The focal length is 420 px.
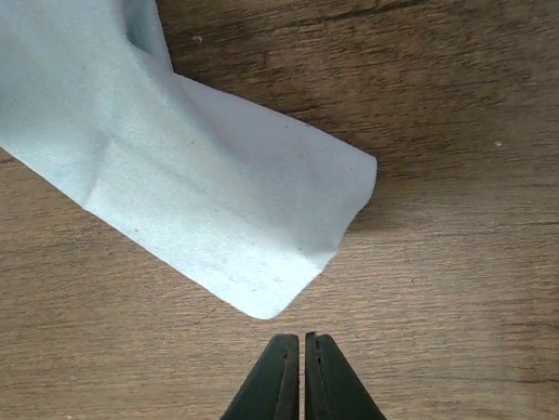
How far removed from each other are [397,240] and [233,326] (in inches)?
2.50

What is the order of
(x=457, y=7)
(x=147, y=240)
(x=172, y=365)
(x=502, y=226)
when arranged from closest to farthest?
(x=457, y=7) < (x=502, y=226) < (x=147, y=240) < (x=172, y=365)

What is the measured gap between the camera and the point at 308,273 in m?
0.128

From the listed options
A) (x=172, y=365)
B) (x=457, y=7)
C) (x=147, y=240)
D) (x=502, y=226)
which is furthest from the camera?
(x=172, y=365)

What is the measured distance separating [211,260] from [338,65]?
0.069 metres

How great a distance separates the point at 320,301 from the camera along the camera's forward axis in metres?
0.134

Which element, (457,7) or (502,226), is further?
(502,226)

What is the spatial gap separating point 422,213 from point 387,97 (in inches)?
1.32

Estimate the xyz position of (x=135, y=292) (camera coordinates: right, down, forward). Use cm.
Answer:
(-4.9, 2.8, 14.6)

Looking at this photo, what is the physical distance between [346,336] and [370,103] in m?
0.076

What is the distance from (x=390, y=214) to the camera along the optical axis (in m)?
0.117

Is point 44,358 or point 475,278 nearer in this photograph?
point 475,278

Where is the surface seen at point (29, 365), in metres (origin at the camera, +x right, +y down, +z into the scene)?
(-0.101, 0.063, 0.173)

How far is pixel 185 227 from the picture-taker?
0.128m

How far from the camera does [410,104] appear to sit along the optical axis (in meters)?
0.104

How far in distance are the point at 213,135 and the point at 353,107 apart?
37mm

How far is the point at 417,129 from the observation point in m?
0.106

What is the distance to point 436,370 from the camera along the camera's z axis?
0.138m

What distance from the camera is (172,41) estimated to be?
10.8 centimetres

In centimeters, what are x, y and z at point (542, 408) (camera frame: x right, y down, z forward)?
(8.8, 6.6, 13.7)

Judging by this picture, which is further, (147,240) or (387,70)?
(147,240)

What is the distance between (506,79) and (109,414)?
18.8 centimetres

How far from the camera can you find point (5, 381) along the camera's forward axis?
180 mm
